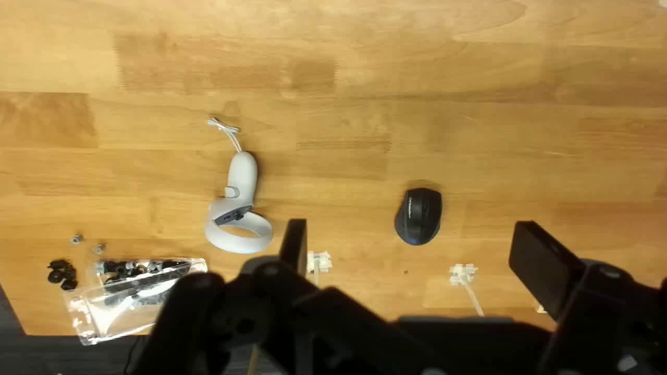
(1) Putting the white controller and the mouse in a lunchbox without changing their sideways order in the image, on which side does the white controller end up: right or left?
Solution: Left
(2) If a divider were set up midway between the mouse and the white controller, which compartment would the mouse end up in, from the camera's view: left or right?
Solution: Right
